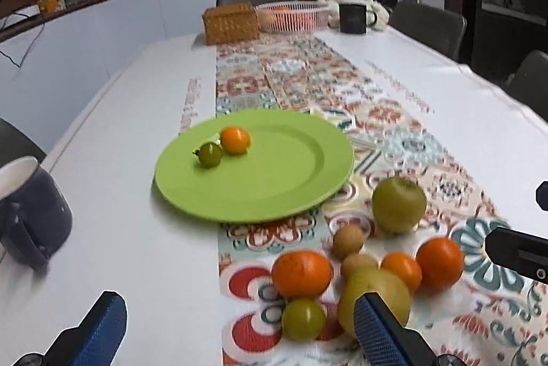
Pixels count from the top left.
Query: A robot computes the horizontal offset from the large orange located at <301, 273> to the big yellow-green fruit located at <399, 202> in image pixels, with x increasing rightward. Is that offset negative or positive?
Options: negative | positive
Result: positive
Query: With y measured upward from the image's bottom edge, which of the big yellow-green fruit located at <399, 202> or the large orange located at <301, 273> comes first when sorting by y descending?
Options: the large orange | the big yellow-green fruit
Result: the big yellow-green fruit
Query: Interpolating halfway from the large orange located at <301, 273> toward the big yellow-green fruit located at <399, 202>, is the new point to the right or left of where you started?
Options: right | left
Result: right
